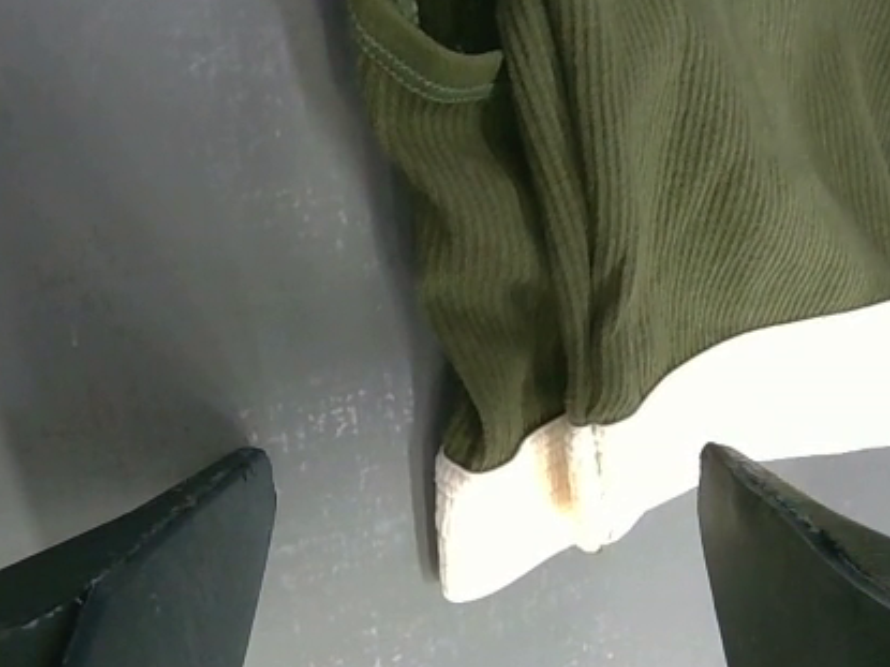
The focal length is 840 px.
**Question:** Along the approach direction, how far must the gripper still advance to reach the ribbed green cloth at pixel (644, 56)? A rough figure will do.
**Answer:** 5 cm.

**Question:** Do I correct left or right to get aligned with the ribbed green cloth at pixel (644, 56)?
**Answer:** Right.

